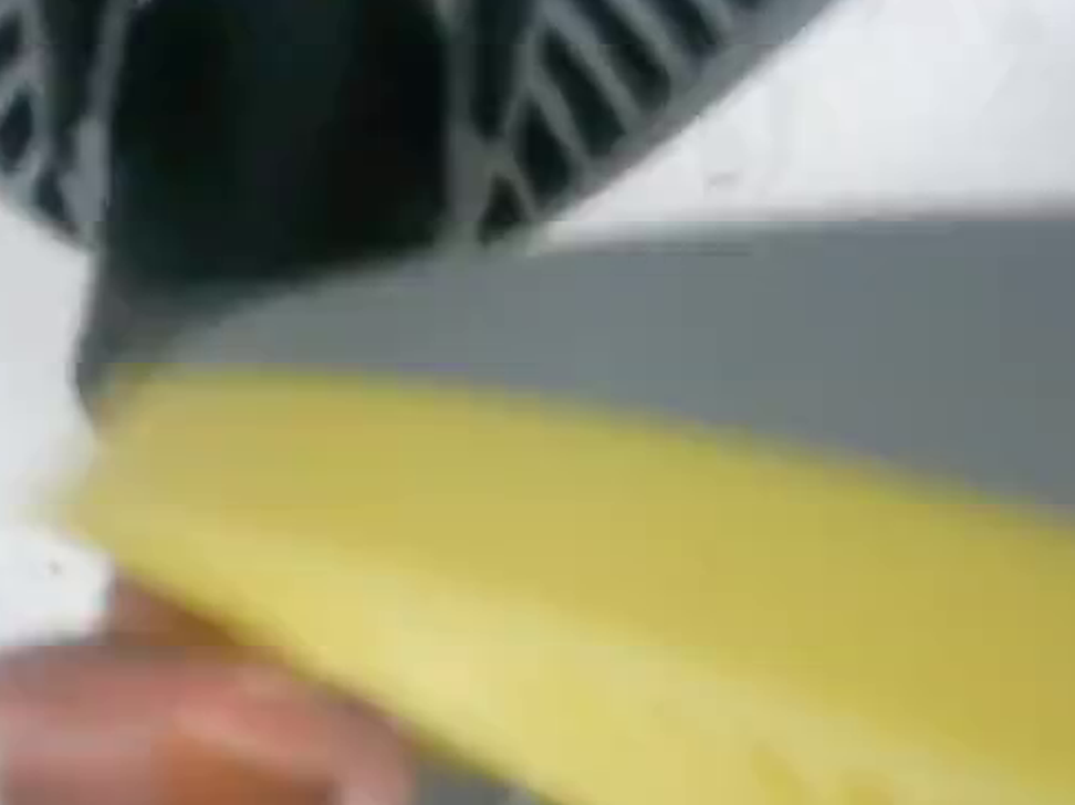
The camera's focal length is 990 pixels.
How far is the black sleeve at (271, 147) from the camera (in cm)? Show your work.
Physical size ≈ 2.8 cm
Edges: (112, 144), (444, 152)
Size in the image = √((444 − 112)² + (152 − 144)²) = 332 px
Distance from the camera = focal length × physical size ÷ size in the image = 990 × 2.8 ÷ 332 = 8.3 cm
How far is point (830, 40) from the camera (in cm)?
31.0
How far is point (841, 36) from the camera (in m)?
0.31
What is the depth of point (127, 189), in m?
0.08
